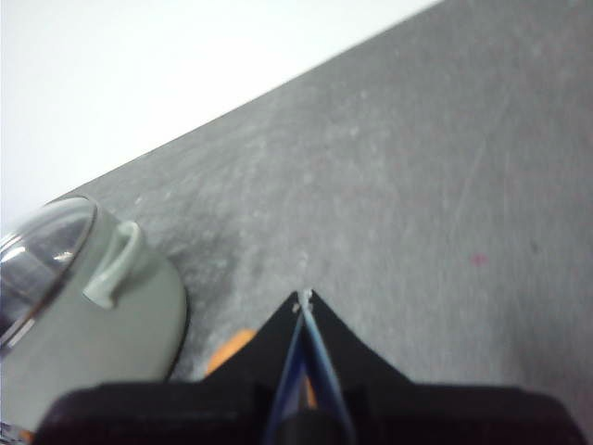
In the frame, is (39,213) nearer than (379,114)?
Yes

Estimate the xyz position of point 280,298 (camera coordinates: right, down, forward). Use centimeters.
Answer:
(-2.1, 7.1, 38.0)

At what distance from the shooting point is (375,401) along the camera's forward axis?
0.055 m

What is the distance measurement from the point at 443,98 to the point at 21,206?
1018 mm

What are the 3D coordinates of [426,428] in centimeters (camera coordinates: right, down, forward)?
(1.5, 2.6, 5.3)

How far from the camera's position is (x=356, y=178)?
45.0 cm

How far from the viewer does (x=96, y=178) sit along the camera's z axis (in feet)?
3.118

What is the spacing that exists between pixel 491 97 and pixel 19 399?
47.8 cm

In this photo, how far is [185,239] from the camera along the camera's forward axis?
0.545 m

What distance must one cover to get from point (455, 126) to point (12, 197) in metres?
1.035

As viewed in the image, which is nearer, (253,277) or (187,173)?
(253,277)

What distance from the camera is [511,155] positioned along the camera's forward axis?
0.359 meters

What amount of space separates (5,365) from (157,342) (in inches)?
4.27

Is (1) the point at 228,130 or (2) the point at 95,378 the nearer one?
(2) the point at 95,378

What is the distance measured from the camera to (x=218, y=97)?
800mm

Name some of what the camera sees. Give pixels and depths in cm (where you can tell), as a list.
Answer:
- pot (103, 335): 31.5 cm
- potato (233, 350)

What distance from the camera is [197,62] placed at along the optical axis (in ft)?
2.479

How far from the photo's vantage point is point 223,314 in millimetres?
405
